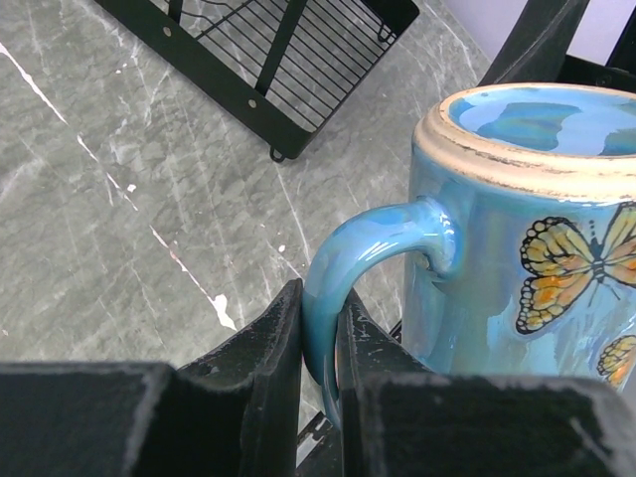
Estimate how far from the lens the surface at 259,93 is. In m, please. 0.386 metres.
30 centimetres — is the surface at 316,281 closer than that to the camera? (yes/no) Yes.
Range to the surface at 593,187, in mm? 94 millimetres.
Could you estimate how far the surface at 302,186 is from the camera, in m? 0.452 metres.
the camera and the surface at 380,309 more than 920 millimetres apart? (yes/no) No.
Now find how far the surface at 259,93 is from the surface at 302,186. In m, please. 0.106 metres.
